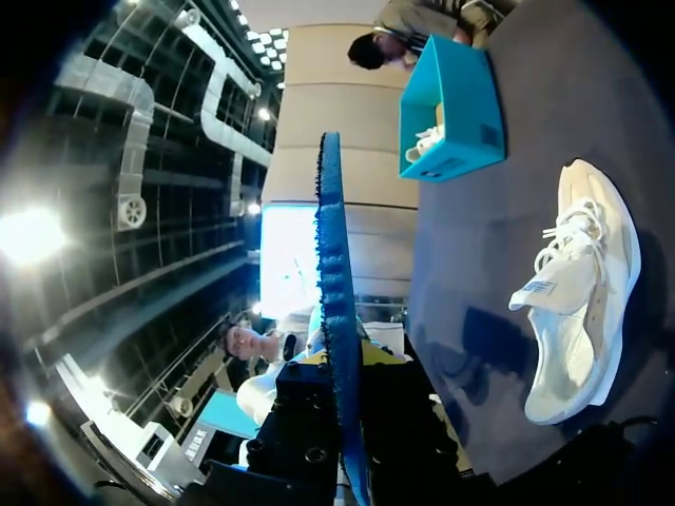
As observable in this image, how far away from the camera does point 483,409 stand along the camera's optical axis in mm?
325

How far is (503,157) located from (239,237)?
7.32 meters

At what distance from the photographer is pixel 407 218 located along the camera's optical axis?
6.525ft

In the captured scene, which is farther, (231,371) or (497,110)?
(231,371)

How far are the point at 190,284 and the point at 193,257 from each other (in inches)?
28.98

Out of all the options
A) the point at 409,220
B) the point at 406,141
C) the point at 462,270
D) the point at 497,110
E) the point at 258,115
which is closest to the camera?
the point at 497,110

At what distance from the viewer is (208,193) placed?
196.66 inches

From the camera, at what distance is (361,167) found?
6.529ft

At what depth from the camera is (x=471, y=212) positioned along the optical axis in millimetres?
478

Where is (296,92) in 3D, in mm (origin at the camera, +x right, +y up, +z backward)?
(-614, 1841, -1886)

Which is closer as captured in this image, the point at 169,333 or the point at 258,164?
the point at 169,333

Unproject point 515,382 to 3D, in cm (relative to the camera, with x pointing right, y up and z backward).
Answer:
(28.0, -21.2, -26.2)

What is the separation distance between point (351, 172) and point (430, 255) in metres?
1.50

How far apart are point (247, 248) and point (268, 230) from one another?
5.58m

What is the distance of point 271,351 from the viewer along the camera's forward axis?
99.1cm

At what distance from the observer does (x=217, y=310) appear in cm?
597.3

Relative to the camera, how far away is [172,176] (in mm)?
3763
